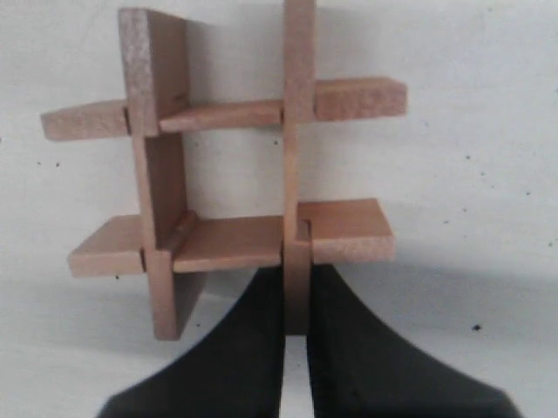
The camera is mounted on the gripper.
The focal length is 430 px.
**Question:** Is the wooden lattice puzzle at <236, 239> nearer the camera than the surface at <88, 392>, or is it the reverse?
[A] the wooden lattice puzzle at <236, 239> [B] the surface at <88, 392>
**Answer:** [A] the wooden lattice puzzle at <236, 239>

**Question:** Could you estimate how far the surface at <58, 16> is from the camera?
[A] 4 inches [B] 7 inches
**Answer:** [A] 4 inches

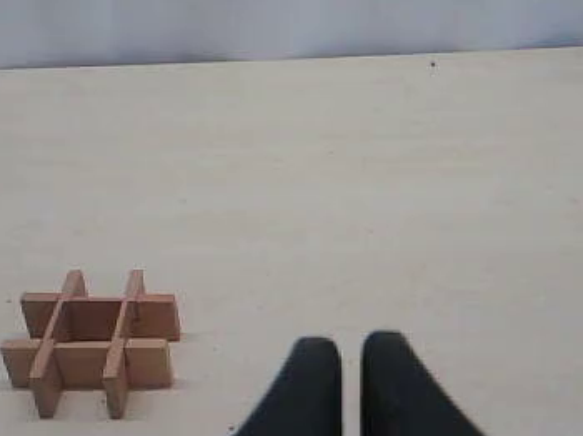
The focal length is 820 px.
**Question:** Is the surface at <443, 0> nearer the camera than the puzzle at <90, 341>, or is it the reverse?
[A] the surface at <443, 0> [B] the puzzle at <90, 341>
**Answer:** [B] the puzzle at <90, 341>

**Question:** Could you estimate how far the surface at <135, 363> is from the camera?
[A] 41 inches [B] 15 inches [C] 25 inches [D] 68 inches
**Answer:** [B] 15 inches

